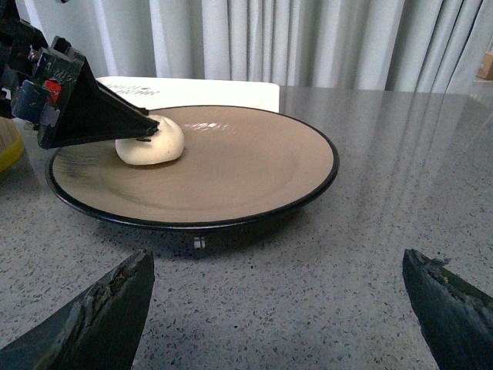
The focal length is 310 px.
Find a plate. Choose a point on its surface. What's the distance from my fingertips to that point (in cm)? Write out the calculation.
Where the fingertips would meet: at (270, 257), depth ≈ 10.0 cm
Plate: at (252, 165), depth ≈ 28.2 cm
Ahead = object depth - fingertip depth = 28.2 - 10.0 = 18.2 cm
Right of the fingertips ≈ -0.3 cm
Down from the fingertips ≈ -4.4 cm
Straight-line distance = √(ahead² + right² + down²) = √(18.2² + (-0.3)² + (-4.4)²) = 18.7 cm
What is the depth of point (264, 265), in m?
0.202
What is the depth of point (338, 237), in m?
0.229
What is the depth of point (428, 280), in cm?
8.6
